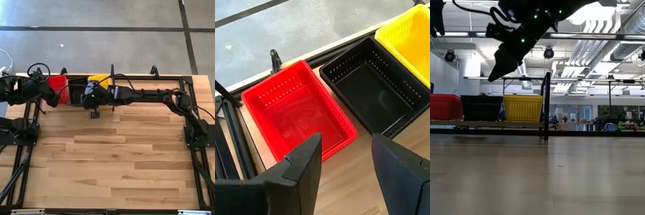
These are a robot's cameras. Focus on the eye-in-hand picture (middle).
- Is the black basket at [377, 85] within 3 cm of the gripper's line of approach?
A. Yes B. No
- B.
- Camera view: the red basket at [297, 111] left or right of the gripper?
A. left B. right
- A.
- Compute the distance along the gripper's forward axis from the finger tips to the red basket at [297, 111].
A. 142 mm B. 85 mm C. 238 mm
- C.
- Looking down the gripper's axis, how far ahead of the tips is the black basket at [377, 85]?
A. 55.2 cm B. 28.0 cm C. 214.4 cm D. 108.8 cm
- B.
